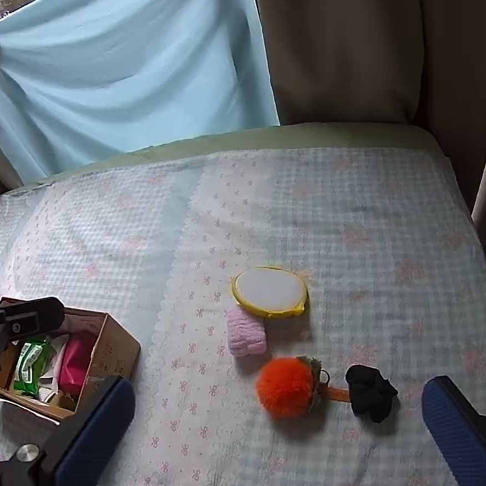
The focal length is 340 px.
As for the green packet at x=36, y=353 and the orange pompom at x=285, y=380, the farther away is the green packet.
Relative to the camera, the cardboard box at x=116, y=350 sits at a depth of 45 centimeters.
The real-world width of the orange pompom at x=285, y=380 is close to 7 centimeters.
